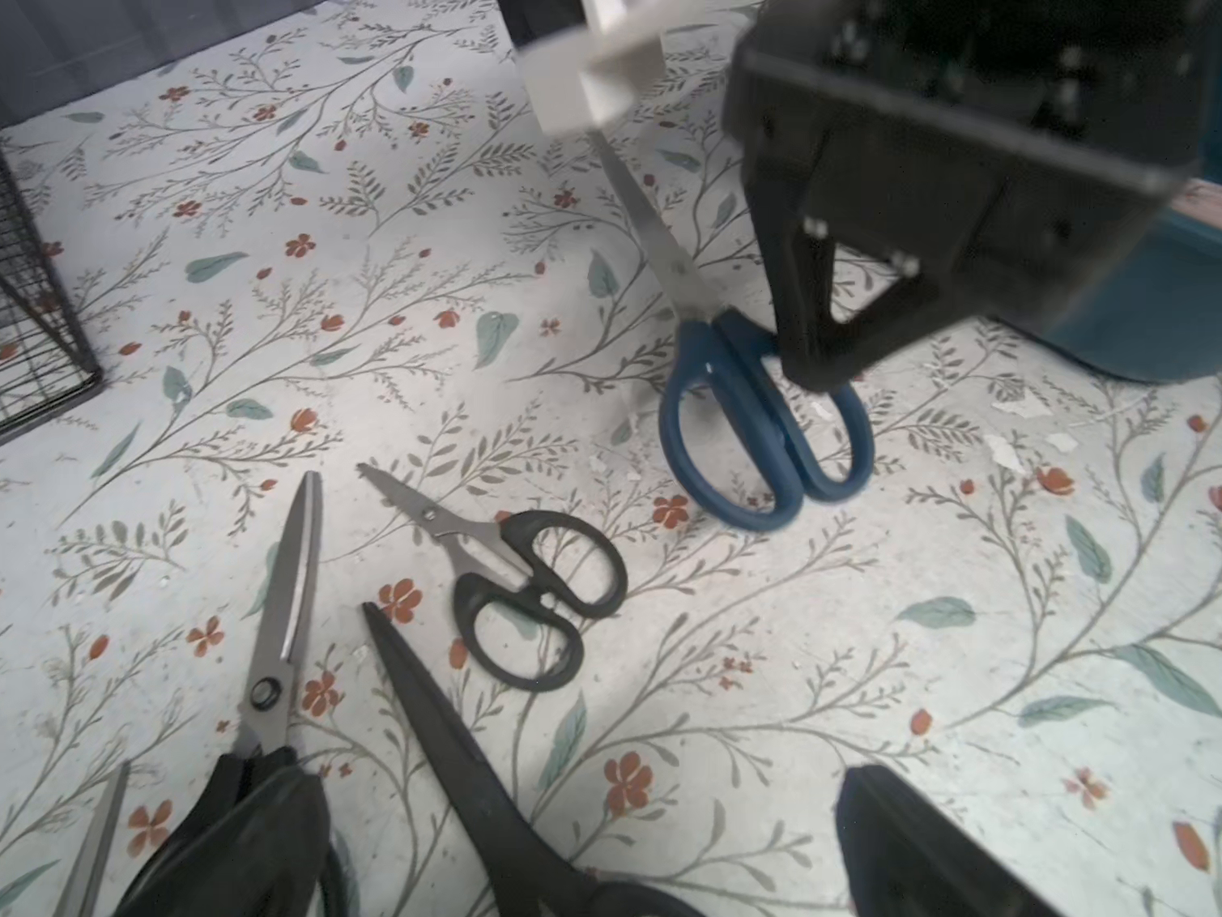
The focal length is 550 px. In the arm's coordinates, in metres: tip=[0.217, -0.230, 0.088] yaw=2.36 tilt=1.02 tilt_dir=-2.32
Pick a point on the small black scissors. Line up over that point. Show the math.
Small black scissors: pixel (535, 879)
Spot straight below the gripper: (592, 811)
Error right in the picture ≈ -0.016 m
Error up in the picture ≈ -0.015 m
Picture right, in the arm's axes = (cos(yaw), sin(yaw)) = (cos(2.36), sin(2.36)) = (-0.710, 0.704)
Picture up, in the arm's axes = (-sin(yaw), cos(yaw)) = (-0.704, -0.710)
Move = error right · picture right + error up · picture up = -0.016 · (-0.710, 0.704) + (-0.015) · (-0.704, -0.710) = (0.022, -0.001) m
New position = tip + move = (0.217, -0.230) + (0.022, -0.001) = (0.239, -0.231) m
Length of the move = √(0.022² + (-0.001)²) = 0.022 m
Lined up already (within 0.02 m)? 0.022 ≥ 0.02, so no
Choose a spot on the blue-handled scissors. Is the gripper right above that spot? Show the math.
Blue-handled scissors: pixel (724, 346)
Spot straight below the gripper: (592, 811)
Error right in the picture ≈ 0.046 m
Error up in the picture ≈ 0.114 m
Picture right, in the arm's axes = (cos(yaw), sin(yaw)) = (cos(2.36), sin(2.36)) = (-0.710, 0.704)
Picture up, in the arm's axes = (-sin(yaw), cos(yaw)) = (-0.704, -0.710)
Move = error right · picture right + error up · picture up = 0.046 · (-0.710, 0.704) + 0.114 · (-0.704, -0.710) = (-0.113, -0.049) m
New position = tip + move = (0.217, -0.230) + (-0.113, -0.049) = (0.104, -0.279) m
Length of the move = √((-0.113)² + (-0.049)²) = 0.123 m
Lined up (within 0.02 m)? 0.123 ≥ 0.02, so no
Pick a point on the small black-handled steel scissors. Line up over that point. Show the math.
Small black-handled steel scissors: pixel (508, 538)
Spot straight below the gripper: (592, 811)
Error right in the picture ≈ -0.028 m
Error up in the picture ≈ 0.081 m
Picture right, in the arm's axes = (cos(yaw), sin(yaw)) = (cos(2.36), sin(2.36)) = (-0.710, 0.704)
Picture up, in the arm's axes = (-sin(yaw), cos(yaw)) = (-0.704, -0.710)
Move = error right · picture right + error up · picture up = -0.028 · (-0.710, 0.704) + 0.081 · (-0.704, -0.710) = (-0.037, -0.077) m
New position = tip + move = (0.217, -0.230) + (-0.037, -0.077) = (0.180, -0.307) m
Length of the move = √((-0.037)² + (-0.077)²) = 0.085 m
Lined up already (within 0.02 m)? 0.085 ≥ 0.02, so no
